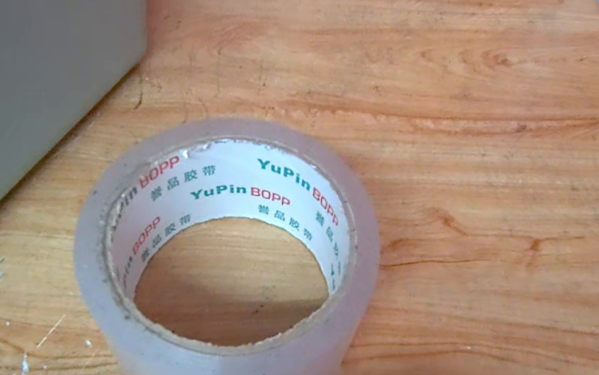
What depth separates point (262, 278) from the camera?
0.649ft

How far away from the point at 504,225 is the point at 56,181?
20.4 cm

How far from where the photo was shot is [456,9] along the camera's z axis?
0.34 metres

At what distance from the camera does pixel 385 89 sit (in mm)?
280

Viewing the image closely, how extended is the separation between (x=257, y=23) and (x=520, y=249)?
0.617ft

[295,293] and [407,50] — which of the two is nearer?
[295,293]

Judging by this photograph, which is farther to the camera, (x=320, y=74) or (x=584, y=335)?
(x=320, y=74)

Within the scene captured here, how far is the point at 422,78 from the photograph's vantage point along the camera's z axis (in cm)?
29.0

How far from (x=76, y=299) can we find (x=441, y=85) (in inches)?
8.54

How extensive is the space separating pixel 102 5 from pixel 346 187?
129mm

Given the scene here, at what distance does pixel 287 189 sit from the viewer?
0.20m

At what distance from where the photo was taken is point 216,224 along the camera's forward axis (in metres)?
0.21

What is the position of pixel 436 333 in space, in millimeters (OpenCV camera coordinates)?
(54, 55, 193)

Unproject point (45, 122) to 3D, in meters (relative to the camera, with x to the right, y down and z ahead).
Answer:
(-0.108, -0.024, 0.210)

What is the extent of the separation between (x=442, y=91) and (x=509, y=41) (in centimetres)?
7.6

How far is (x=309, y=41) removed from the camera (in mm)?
298

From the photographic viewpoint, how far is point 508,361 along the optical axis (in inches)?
7.45

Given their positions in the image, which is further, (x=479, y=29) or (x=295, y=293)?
(x=479, y=29)

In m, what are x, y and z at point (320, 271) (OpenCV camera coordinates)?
(0.008, 0.033, 0.203)

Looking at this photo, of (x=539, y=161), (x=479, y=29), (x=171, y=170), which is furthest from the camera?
(x=479, y=29)

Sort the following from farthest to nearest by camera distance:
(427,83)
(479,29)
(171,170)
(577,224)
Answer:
(479,29) > (427,83) > (577,224) > (171,170)

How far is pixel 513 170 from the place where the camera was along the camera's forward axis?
0.25m

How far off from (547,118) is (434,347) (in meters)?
0.16
